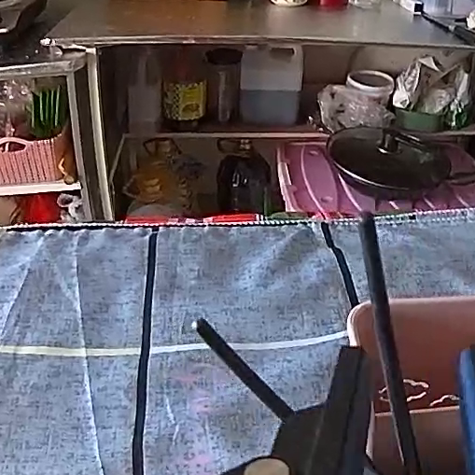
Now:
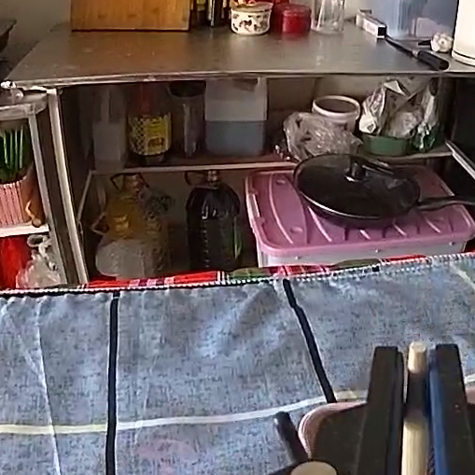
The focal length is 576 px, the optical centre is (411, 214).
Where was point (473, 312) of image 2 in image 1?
out of view
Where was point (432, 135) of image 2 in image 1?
[464, 113]
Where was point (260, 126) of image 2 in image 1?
[295, 96]
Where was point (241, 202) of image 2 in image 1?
[272, 170]
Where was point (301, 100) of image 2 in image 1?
[336, 73]
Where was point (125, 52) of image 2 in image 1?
[164, 17]
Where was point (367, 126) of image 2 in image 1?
[400, 101]
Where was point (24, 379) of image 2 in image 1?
[59, 304]
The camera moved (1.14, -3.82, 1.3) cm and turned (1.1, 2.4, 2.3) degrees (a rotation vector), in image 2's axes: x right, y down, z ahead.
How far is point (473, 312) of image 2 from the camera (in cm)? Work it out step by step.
Match in image 1: out of view, so can't triangulate
Estimated depth ≈ 51.4 cm
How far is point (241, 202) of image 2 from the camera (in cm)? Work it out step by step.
Match in image 1: (272, 170)
Lens distortion: too large to triangulate
Estimated depth ≈ 150.9 cm
